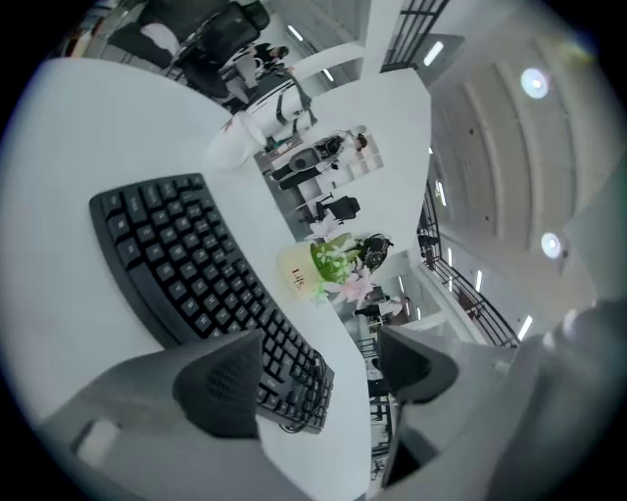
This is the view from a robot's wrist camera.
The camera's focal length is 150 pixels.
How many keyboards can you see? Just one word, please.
One
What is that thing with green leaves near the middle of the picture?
It's a small plant with pale flowers in a cream-colored pot.
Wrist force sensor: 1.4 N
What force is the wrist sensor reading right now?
It reads 1.4 N.
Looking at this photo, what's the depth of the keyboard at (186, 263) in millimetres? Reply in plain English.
Relative to the camera, the keyboard at (186, 263) sits at a depth of 130 mm.
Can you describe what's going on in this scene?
A wide fisheye view, turned on its side, shows a white table with a black keyboard and a small pot of flowers on it. The gripper's dark fingers reach in from the bottom, and behind the table is a bright indoor space with people, chairs and ceiling lights.
